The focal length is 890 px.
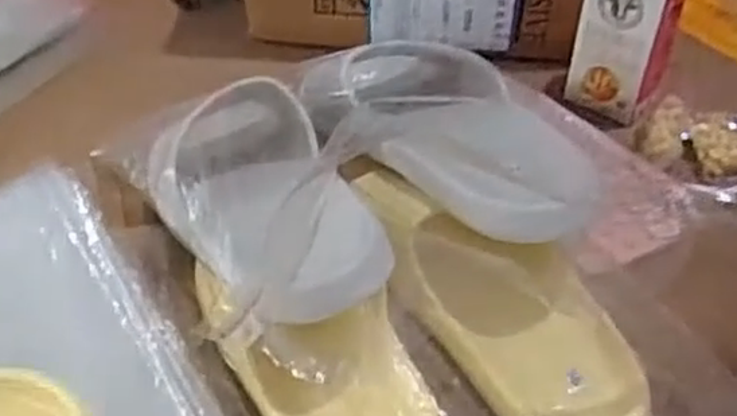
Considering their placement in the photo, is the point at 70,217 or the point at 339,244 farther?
the point at 70,217

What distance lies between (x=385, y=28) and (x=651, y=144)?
21.1 cm

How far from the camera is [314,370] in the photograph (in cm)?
46.9

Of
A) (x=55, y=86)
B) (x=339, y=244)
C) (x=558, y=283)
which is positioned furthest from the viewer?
(x=55, y=86)

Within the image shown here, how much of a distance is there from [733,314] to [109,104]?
0.47m

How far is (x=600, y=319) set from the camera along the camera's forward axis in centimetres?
52.5

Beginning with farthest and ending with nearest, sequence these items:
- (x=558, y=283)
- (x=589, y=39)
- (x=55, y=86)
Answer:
(x=55, y=86) → (x=589, y=39) → (x=558, y=283)

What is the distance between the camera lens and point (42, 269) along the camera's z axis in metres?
0.53

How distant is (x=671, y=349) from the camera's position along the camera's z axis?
0.51 metres

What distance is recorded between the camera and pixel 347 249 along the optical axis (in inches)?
17.95

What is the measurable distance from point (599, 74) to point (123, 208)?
0.34 metres

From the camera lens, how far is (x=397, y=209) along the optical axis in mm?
525

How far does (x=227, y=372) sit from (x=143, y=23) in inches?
14.49

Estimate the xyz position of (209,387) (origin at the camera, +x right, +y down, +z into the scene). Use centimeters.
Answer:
(-8.8, 9.9, 48.5)

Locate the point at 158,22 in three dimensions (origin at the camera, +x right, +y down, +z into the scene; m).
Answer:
(-0.179, -0.158, 0.740)

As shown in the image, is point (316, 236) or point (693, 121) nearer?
point (316, 236)

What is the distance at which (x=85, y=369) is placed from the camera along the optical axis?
49.2cm

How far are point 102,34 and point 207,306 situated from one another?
0.33 meters

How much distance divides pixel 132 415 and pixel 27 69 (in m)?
0.35

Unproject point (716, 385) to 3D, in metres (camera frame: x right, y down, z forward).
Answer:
(0.177, 0.091, 0.484)

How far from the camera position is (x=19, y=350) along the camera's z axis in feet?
1.64

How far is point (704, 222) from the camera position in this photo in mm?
588

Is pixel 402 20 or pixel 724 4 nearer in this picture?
pixel 402 20
